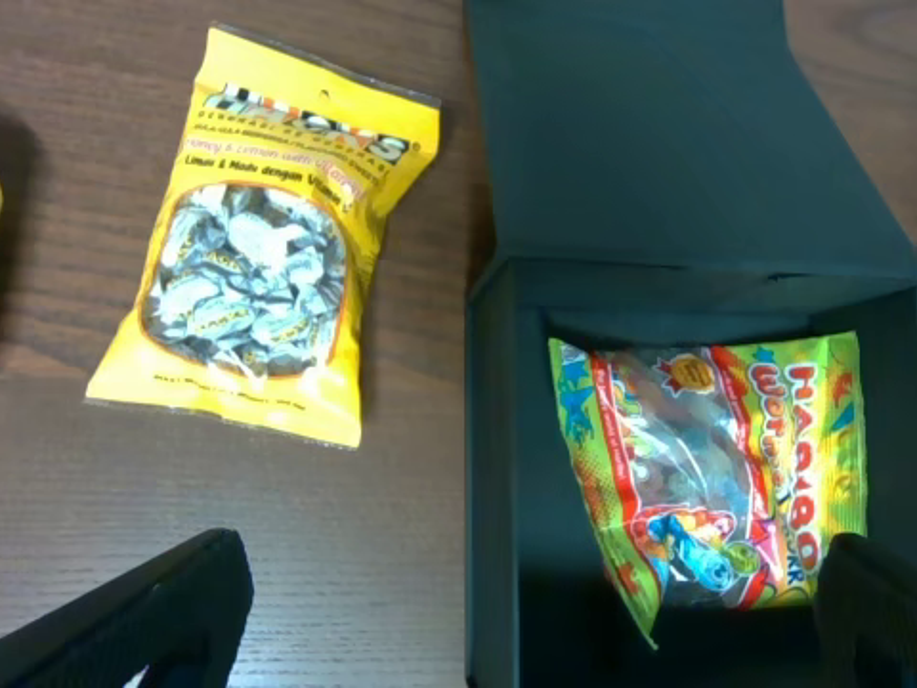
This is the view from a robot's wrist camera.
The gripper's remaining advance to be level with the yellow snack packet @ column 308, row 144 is 0.20 meters.
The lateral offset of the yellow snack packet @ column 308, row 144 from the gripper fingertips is 0.09 meters left.
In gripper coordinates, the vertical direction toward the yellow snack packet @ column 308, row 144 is up.
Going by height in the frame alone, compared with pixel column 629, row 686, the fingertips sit higher.
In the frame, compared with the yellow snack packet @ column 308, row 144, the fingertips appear lower.
